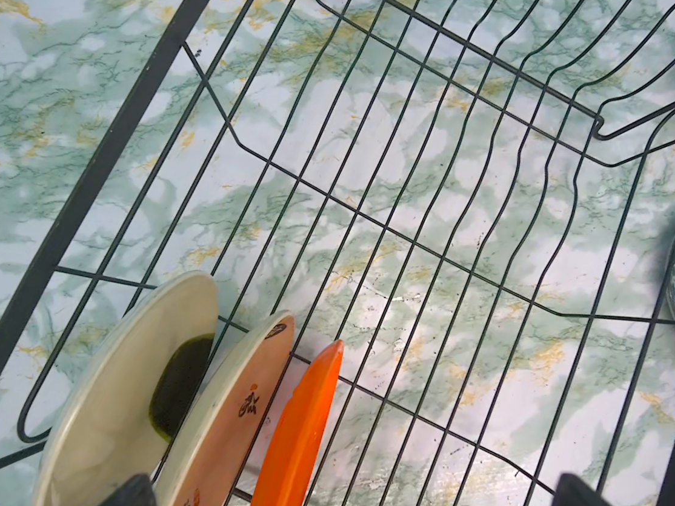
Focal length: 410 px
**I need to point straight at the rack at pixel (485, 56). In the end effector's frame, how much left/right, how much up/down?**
To line the gripper up with the rack at pixel (485, 56) in its own frame, it should move 0.127 m to the right and 0.077 m up.

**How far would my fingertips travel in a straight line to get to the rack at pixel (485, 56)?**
roughly 0.381 m

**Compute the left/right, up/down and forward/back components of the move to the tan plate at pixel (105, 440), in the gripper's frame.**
The TCP reaches the tan plate at pixel (105, 440) after a tool-frame translation of 0.127 m to the left, 0.085 m down and 0.091 m forward.

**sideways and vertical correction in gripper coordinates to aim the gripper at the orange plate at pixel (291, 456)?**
It's 0.026 m to the left and 0.075 m down in the gripper's frame.

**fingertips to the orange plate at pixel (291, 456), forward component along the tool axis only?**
Roughly 0.072 m.

